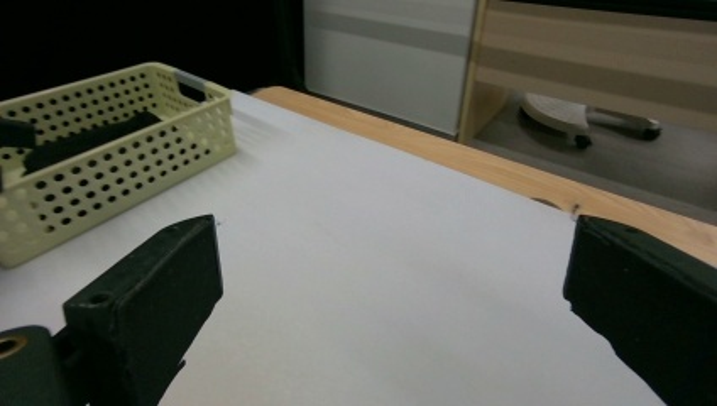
Depth of the basket at (127,159) from the viewer? No need to be exact. Answer: About 385 millimetres.
Estimate depth: the cloth at (90,134). No need to be exact. Answer: 482 millimetres or so.
Can you tell if the surface at (374,19) is closer to the camera than the surface at (169,154)? Answer: No.
Which one is deeper in the image, the surface at (448,38) or the surface at (648,141)? Answer: It's the surface at (648,141).
What depth does the camera see the surface at (178,127) at? No need to be exact. Answer: It's about 414 millimetres away.
